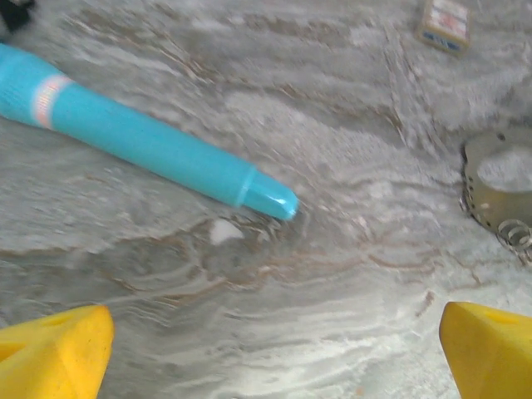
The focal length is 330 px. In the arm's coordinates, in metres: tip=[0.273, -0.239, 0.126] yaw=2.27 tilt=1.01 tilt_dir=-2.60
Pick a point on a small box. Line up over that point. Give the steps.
Small box: pixel (445, 21)
Spot straight below the gripper: (229, 359)
Offset right in the image ≈ 0.228 m
Offset up in the image ≈ 0.365 m
Image right, in the arm's axes = (cos(yaw), sin(yaw)) = (cos(2.27), sin(2.27)) = (-0.644, 0.765)
Image up, in the arm's axes = (-sin(yaw), cos(yaw)) = (-0.765, -0.644)
Move = offset right × image right + offset up × image up = 0.228 × (-0.644, 0.765) + 0.365 × (-0.765, -0.644) = (-0.426, -0.061) m
Target = tip + move = (0.273, -0.239) + (-0.426, -0.061) = (-0.153, -0.300) m
Length of the move = √((-0.426)² + (-0.061)²) = 0.430 m
Lined up before the move (within 0.02 m)? 0.430 ≥ 0.02, so no
